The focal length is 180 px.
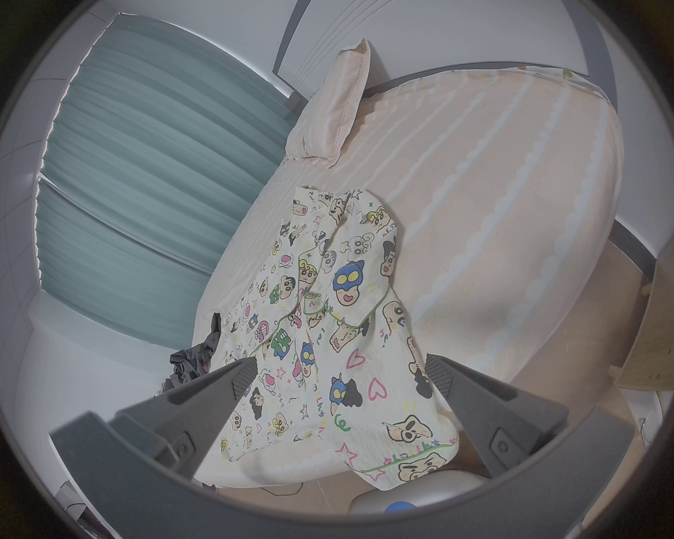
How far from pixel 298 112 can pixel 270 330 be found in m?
1.577

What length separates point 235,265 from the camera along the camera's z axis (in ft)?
2.713

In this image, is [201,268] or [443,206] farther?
[201,268]

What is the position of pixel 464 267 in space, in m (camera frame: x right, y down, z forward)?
(0.130, -0.002, 0.162)

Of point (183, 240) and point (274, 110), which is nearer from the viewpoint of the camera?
point (274, 110)

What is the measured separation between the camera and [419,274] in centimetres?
19.3

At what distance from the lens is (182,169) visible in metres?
1.075

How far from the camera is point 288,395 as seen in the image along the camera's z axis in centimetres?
25.1

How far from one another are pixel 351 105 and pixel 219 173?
4.381 ft

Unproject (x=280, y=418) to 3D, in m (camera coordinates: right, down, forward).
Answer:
(-0.094, 0.248, 0.242)

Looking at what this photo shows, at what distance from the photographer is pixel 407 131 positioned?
12.19 inches

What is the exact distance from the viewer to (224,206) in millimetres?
1398

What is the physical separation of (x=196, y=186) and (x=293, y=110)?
3.297ft

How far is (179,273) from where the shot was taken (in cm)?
149.5

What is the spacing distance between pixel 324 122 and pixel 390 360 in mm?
618

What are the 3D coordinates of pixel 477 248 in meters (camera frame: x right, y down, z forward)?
(0.145, -0.022, 0.158)

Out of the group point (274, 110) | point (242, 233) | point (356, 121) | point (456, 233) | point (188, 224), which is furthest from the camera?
point (188, 224)

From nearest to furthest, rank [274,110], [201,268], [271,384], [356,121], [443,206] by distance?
1. [443,206]
2. [271,384]
3. [356,121]
4. [274,110]
5. [201,268]

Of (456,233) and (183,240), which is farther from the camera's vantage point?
(183,240)

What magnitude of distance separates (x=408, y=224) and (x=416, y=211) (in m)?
0.021

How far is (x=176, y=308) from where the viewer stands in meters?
1.655

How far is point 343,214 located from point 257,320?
326 millimetres

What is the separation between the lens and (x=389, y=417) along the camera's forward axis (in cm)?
14.9
